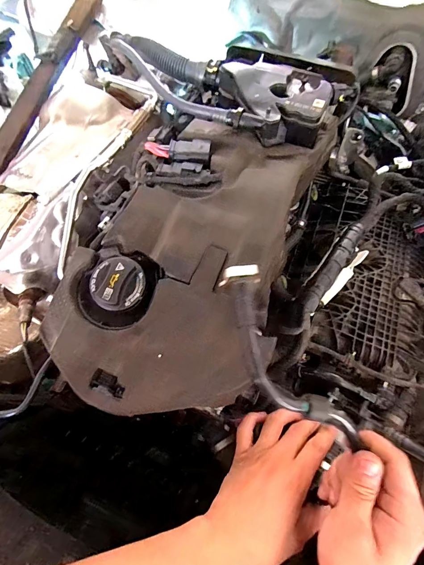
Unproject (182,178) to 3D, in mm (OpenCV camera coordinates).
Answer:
(-34, -120, 355)

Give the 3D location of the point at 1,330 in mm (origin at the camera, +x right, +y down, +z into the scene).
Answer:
(-279, 63, 406)

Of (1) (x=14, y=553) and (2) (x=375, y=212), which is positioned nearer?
(1) (x=14, y=553)

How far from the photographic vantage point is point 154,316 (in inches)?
11.97

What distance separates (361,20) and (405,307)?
0.570 m

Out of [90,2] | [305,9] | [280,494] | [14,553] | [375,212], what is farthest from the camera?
[305,9]

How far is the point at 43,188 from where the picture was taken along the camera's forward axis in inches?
15.09

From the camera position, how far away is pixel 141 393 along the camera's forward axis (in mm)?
288

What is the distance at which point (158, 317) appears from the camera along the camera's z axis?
303mm

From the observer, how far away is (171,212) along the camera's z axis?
0.340m

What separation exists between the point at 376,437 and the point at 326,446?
0.071 m

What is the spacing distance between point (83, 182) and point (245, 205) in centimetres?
20.8

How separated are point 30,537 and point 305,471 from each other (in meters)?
0.294

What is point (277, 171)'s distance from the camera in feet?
1.128

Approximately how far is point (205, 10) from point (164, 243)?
0.637 meters

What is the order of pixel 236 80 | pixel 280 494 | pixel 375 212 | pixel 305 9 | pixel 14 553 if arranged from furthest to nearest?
pixel 305 9 → pixel 375 212 → pixel 236 80 → pixel 14 553 → pixel 280 494

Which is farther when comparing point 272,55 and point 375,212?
point 272,55

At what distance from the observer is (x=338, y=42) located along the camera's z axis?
24.73 inches

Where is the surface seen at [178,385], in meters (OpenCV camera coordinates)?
(-0.031, 0.096, 0.286)

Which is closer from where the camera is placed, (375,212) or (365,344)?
(365,344)

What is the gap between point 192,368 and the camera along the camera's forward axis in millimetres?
288

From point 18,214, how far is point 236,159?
280mm

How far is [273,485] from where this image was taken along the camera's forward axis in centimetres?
27.2
